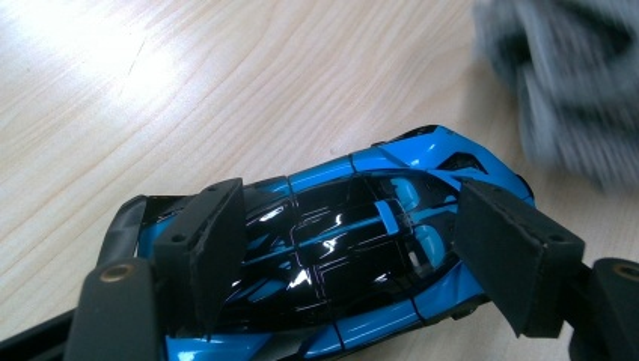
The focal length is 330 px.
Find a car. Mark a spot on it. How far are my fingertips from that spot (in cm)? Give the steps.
Where the fingertips would meet: pixel (347, 202), depth ≈ 11.4 cm
Car: pixel (356, 276), depth ≈ 8.5 cm
Forward = object depth - fingertip depth = 8.5 - 11.4 = -2.9 cm
Right of the fingertips ≈ 0.0 cm
Down from the fingertips ≈ 1.7 cm
Straight-line distance = sqrt(forward^2 + right^2 + down^2) = sqrt((-2.9)^2 + 0.0^2 + 1.7^2) = 3.4 cm
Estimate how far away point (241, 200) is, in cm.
9.1
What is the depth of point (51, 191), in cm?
14.8
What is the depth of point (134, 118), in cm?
16.6
